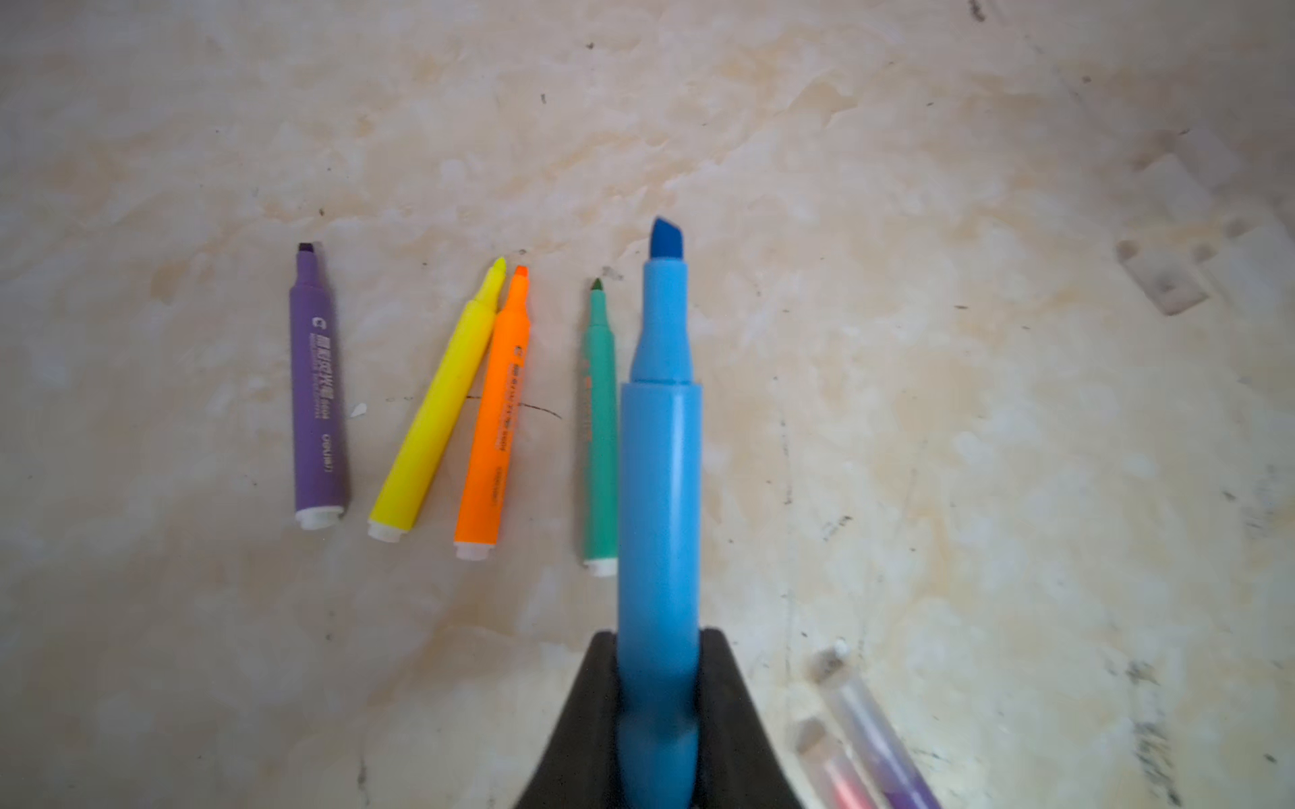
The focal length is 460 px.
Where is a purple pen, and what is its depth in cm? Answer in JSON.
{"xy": [317, 408], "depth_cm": 18.2}
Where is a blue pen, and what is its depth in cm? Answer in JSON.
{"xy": [658, 638], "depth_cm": 6.9}
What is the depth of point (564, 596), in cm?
17.9
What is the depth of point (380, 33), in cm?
26.0
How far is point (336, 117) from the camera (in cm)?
24.0
